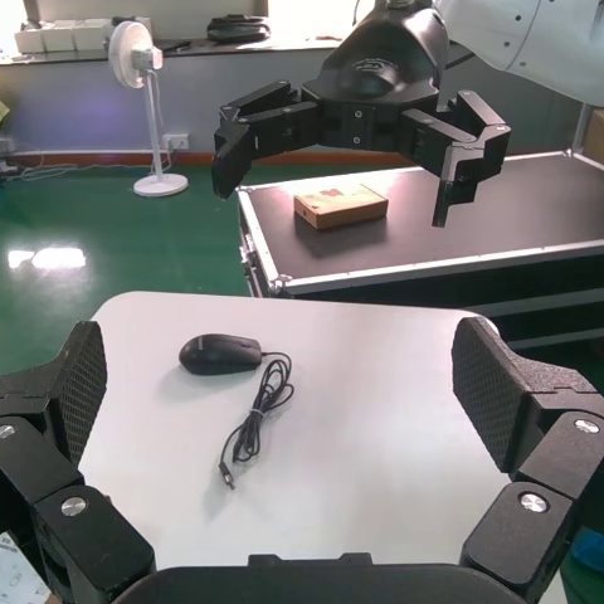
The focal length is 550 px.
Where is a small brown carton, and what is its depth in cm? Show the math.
Position in the image: (340, 205)
Endpoints: (296, 214), (384, 196)
Size in the image = √((384 − 296)² + (214 − 196)²) = 90 px
True size ≈ 27.1 cm
Depth = focal length × true size ÷ size in the image = 550 × 27.1 ÷ 90 = 165.6 cm
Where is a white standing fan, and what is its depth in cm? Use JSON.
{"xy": [142, 76], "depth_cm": 292.5}
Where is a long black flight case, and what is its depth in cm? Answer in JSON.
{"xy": [490, 239], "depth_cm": 150.7}
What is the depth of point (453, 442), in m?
0.600
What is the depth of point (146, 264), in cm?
268.6
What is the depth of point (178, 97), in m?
3.331
